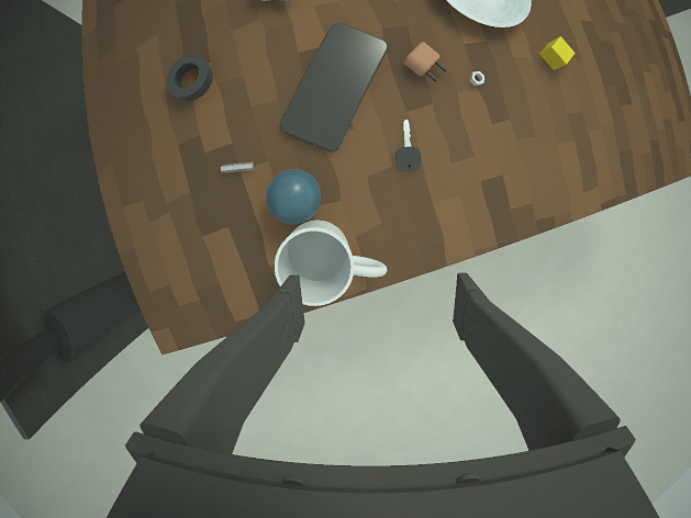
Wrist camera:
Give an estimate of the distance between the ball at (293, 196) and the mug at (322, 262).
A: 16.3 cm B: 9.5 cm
B

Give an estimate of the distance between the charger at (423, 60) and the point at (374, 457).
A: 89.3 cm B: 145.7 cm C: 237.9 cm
B

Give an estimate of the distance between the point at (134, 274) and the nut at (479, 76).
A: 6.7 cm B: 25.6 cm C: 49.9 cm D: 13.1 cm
C

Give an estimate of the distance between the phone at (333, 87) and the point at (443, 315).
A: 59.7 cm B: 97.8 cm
B

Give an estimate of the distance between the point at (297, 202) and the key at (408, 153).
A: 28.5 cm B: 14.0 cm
B

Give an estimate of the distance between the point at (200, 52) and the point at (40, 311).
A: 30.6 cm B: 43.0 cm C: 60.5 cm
B

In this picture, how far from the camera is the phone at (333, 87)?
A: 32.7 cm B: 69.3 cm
A

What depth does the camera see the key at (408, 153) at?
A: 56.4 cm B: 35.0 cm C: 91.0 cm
B

